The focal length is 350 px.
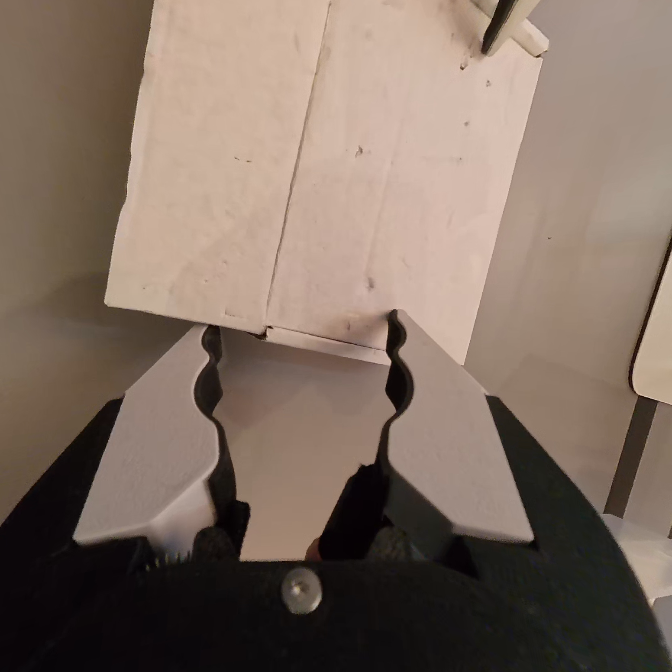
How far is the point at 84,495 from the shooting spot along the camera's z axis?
0.060m

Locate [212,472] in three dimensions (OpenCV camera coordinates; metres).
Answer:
(-0.025, 0.028, 0.067)

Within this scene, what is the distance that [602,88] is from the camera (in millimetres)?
284

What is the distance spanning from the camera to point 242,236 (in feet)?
0.387

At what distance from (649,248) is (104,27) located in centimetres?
43.7

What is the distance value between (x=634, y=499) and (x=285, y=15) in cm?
54.8

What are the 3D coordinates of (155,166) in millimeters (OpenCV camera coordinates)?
(-56, -51, 103)

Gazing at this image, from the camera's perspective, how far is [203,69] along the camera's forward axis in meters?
0.106

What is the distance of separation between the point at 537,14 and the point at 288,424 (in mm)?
298

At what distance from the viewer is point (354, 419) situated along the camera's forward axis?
215 millimetres

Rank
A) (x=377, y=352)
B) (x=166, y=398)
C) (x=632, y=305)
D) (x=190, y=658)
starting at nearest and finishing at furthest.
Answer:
(x=190, y=658), (x=166, y=398), (x=377, y=352), (x=632, y=305)

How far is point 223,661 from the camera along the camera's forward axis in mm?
40

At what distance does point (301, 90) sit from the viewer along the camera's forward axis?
0.397 feet

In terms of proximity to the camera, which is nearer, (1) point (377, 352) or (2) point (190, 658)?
(2) point (190, 658)

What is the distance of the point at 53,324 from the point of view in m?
0.133

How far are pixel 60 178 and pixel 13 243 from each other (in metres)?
0.031

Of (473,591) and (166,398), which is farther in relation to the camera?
(166,398)

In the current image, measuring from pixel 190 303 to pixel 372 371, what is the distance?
0.130 metres

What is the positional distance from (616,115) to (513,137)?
19.8cm

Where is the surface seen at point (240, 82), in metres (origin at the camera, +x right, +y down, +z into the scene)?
(-0.031, -0.080, 0.111)

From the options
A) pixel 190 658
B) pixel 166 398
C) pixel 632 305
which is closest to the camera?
pixel 190 658

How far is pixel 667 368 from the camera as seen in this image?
39.9cm
